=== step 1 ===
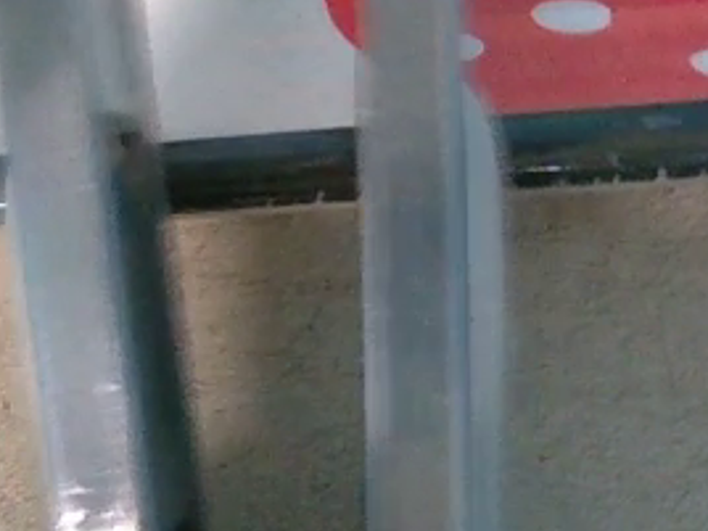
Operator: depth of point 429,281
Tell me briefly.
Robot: Point 429,281 has a depth from the camera of 7.3 cm.
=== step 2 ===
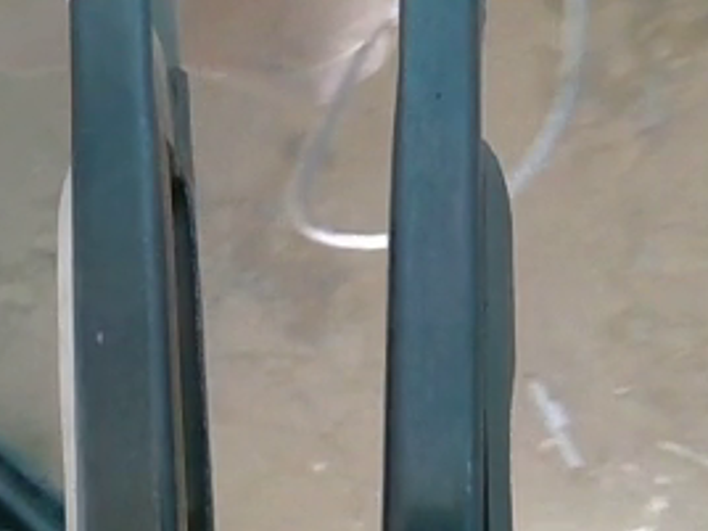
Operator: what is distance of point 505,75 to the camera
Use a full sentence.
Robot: From the viewpoint of this photo, point 505,75 is 36.5 cm away.
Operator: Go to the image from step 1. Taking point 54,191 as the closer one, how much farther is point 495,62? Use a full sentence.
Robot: The camera's distance to point 495,62 is greater than its distance to point 54,191 by 2.7 cm.
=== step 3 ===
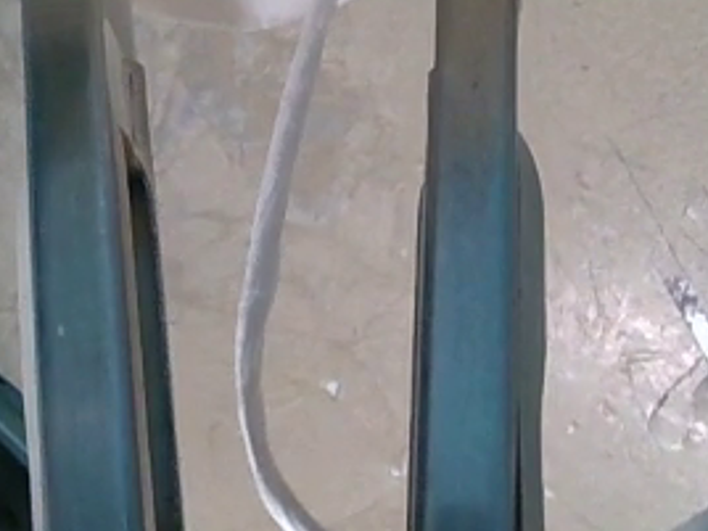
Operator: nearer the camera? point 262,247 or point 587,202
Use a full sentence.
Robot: Of point 587,202 and point 262,247, the one nearer the lens is point 587,202.
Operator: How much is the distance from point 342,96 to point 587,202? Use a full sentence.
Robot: Point 587,202 lies at a distance from point 342,96 of about 7.1 cm.
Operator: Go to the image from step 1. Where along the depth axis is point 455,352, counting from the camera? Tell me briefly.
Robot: The camera is separated from point 455,352 by 7.2 cm.
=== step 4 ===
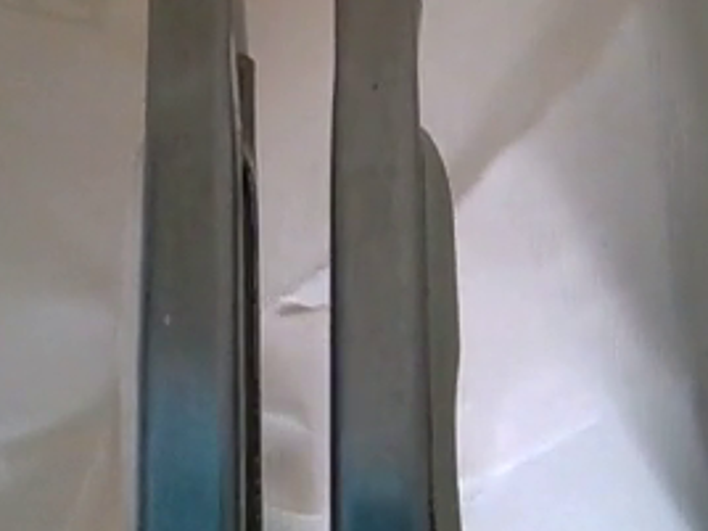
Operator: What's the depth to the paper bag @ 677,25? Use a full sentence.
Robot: The paper bag @ 677,25 has a depth from the camera of 20.3 cm.
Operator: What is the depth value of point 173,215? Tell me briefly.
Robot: The picture puts point 173,215 at a depth of 7.8 cm.
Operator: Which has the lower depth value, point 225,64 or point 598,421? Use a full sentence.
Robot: In the comparison between point 225,64 and point 598,421, the closer to the camera is point 225,64.
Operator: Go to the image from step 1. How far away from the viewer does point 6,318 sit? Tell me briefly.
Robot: Measured from the camera, point 6,318 is 10.1 cm away.
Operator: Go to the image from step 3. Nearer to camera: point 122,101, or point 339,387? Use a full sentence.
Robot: Of point 122,101 and point 339,387, the one in front from the camera's view is point 122,101.
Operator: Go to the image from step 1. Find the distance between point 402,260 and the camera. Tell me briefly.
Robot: The camera depth at point 402,260 is 7.3 cm.
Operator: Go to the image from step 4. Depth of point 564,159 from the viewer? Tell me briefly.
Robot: The distance from the camera to point 564,159 is 22.8 cm.
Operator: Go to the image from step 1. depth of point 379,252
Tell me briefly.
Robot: Point 379,252 is at a depth of 7.3 cm.
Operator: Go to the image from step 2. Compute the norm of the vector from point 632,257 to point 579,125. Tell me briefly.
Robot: The 3D distance between point 632,257 and point 579,125 comes to 4.7 cm.
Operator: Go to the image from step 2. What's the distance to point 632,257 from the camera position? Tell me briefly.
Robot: The camera depth at point 632,257 is 33.0 cm.
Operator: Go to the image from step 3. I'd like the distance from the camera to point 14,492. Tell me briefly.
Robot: From the lens, point 14,492 is about 41.4 cm away.
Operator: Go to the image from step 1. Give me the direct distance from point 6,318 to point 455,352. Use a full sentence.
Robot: The direct distance between point 6,318 and point 455,352 works out to 5.1 cm.
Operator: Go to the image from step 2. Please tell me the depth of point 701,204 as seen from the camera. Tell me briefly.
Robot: The z-distance from the camera to point 701,204 is 31.6 cm.
